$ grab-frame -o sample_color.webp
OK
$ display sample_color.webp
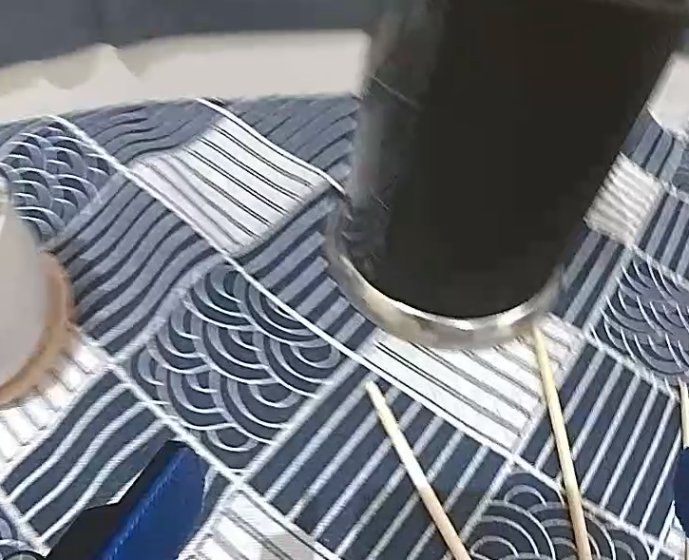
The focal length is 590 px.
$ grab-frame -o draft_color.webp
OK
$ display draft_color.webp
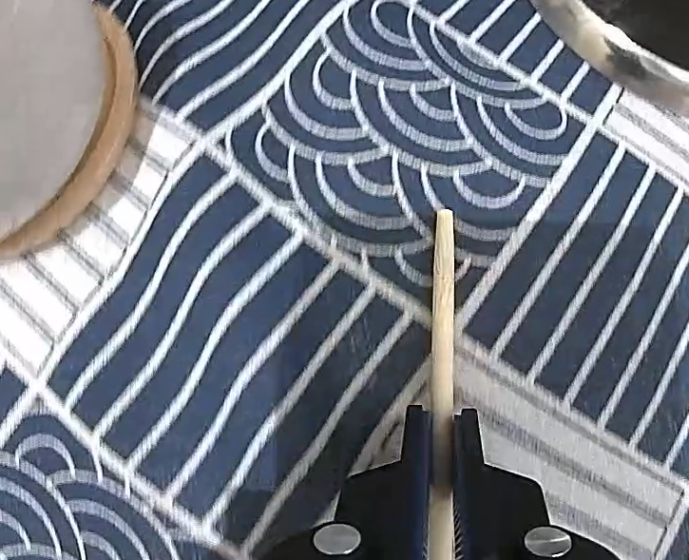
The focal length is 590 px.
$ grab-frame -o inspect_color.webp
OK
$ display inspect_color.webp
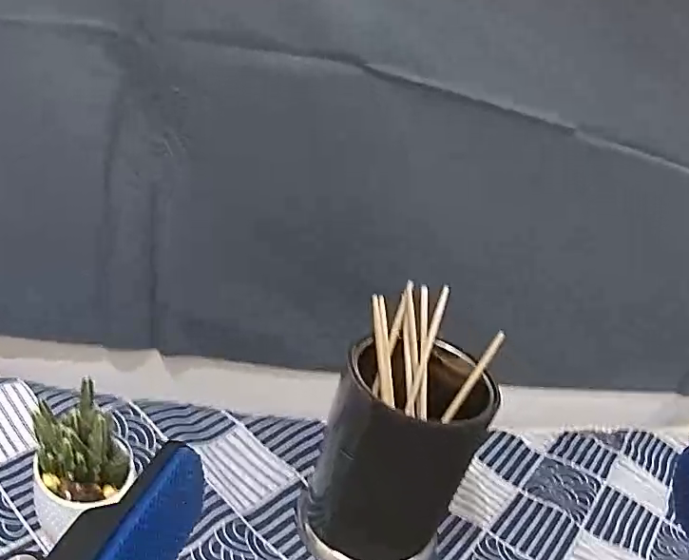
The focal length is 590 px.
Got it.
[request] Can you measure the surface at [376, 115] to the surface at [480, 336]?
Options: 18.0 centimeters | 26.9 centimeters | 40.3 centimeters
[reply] 26.9 centimeters
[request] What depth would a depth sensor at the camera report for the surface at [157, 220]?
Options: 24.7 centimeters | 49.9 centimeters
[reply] 49.9 centimeters
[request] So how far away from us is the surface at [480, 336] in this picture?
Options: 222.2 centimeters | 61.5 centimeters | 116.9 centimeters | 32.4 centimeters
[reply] 61.5 centimeters
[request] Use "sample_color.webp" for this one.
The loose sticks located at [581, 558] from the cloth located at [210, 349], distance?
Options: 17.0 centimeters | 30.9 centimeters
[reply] 17.0 centimeters
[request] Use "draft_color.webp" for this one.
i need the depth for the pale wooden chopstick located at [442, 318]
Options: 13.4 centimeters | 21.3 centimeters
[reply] 13.4 centimeters
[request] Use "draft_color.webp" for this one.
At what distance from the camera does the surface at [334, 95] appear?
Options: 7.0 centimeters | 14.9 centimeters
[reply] 14.9 centimeters
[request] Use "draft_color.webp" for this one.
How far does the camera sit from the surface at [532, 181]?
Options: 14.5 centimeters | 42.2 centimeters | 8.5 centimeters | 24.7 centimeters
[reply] 14.5 centimeters
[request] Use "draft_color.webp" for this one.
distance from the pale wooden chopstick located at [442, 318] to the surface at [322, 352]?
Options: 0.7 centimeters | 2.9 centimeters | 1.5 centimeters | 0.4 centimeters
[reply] 2.9 centimeters
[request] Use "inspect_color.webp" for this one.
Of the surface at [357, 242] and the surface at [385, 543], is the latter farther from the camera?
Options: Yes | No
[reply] No
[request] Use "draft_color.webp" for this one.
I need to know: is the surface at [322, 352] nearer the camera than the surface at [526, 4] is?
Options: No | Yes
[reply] Yes
